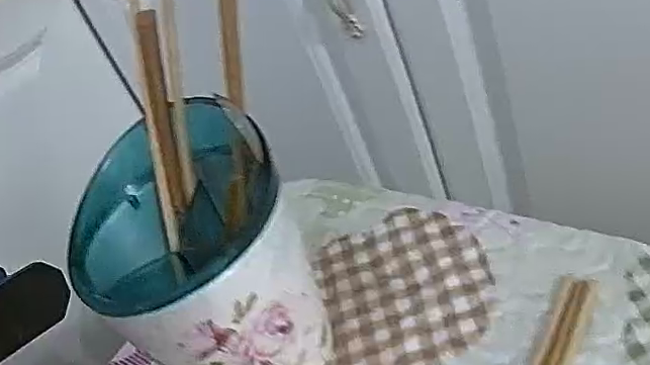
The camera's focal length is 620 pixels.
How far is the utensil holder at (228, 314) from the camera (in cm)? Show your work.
Physical size: about 10.5 cm
Opposite edges: (93, 309), (297, 228)
Size in the image = sqrt((297 - 93)^2 + (309 - 228)^2) = 219 px
Depth = focal length * physical size / size in the image = 620 * 10.5 / 219 = 29.7 cm
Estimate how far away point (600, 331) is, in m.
0.313
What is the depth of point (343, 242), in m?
0.417
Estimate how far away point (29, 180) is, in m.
0.706
